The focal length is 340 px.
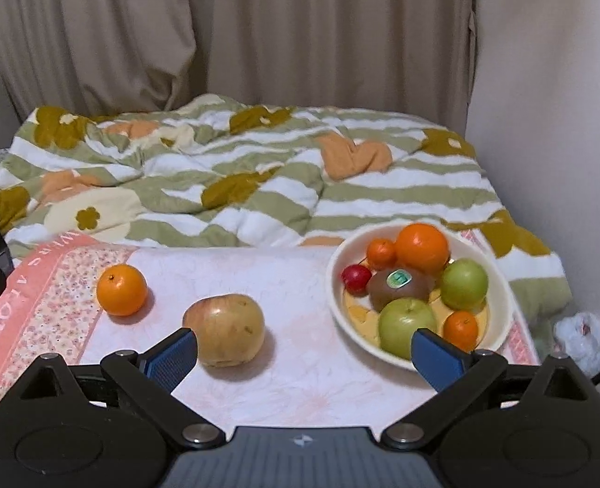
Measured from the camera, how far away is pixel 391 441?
55 millimetres

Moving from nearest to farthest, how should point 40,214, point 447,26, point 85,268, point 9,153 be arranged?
point 85,268, point 40,214, point 9,153, point 447,26

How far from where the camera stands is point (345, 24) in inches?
45.73

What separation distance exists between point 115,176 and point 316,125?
649mm

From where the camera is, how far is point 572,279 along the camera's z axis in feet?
2.267

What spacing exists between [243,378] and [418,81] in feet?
4.699

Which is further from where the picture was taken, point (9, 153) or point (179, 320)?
point (9, 153)

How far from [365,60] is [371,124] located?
34.4cm

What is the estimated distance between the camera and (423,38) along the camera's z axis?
3.881ft

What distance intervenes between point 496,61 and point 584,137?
507 millimetres

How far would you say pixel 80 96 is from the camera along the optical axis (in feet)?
4.057

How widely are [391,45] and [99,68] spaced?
1.212 m

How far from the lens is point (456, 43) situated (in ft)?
3.660

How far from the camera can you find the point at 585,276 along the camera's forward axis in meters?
0.639

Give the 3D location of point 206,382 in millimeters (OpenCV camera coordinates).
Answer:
(-86, 126, 293)

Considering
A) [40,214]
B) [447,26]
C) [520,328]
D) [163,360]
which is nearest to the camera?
[163,360]

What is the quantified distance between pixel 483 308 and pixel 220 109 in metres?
1.157

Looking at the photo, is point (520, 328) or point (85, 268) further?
point (85, 268)

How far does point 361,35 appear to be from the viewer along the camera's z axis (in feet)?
3.910

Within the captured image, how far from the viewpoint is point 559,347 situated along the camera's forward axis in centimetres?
60.4

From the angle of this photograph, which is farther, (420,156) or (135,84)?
(135,84)

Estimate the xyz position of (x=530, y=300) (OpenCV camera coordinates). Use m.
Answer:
(0.390, 0.094, 0.492)

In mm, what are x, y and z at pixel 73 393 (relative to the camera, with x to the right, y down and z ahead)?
(-52, 34, 63)
